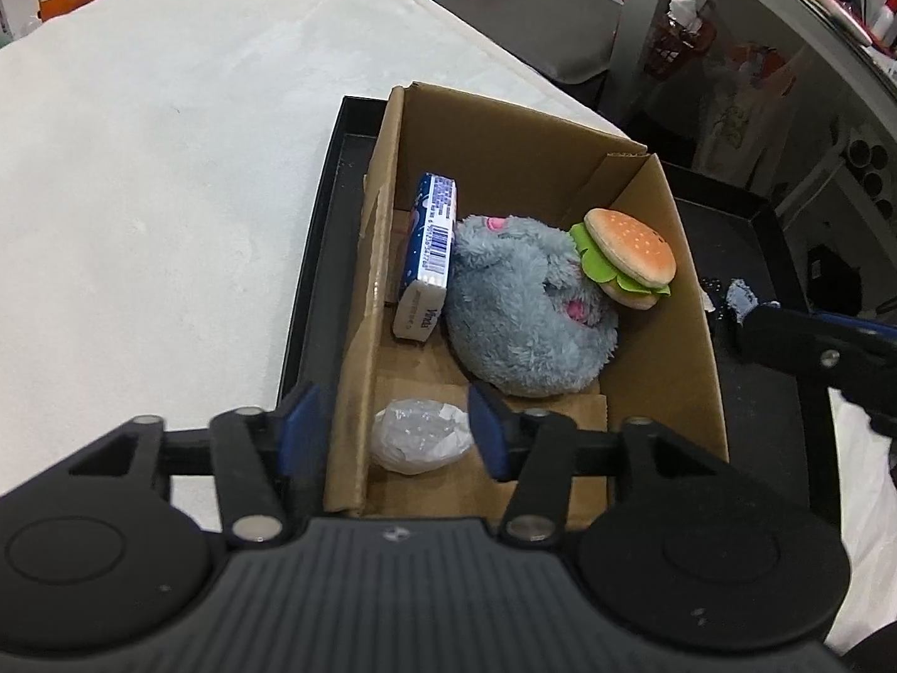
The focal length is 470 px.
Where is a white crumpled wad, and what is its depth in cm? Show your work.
Pixel: (423, 434)
Edges: (422, 399), (422, 474)
Apparent span = 474 - 399 = 75 px
Actual span ~ 3.1 cm
Depth = focal length * actual span / apparent span = 470 * 3.1 / 75 = 19.4 cm
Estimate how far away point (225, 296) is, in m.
0.255
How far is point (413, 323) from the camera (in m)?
0.230
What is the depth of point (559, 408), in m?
0.237
